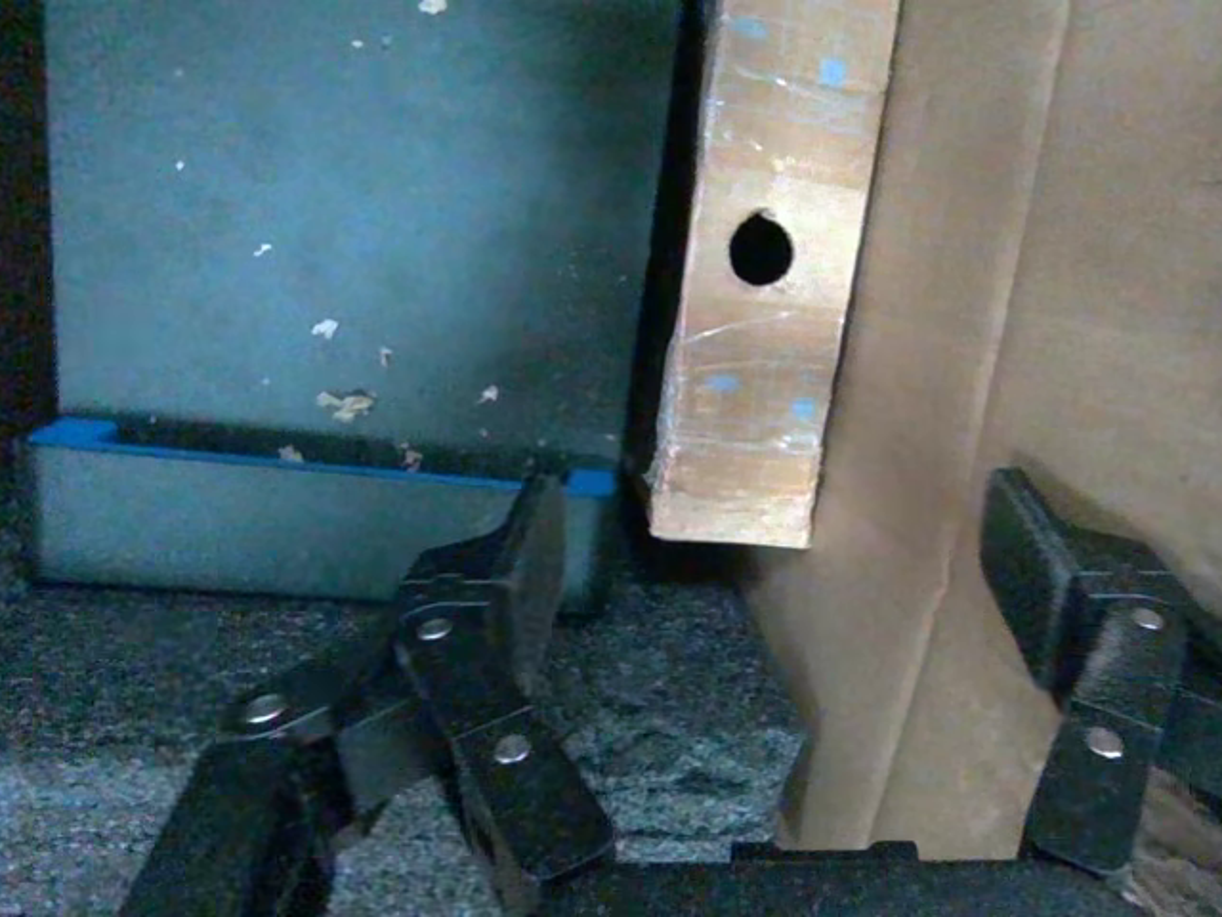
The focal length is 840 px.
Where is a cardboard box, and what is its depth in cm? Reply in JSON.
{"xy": [779, 289], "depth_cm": 20.2}
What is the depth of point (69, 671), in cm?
18.2
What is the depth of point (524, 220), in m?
0.219
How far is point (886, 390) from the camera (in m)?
0.193
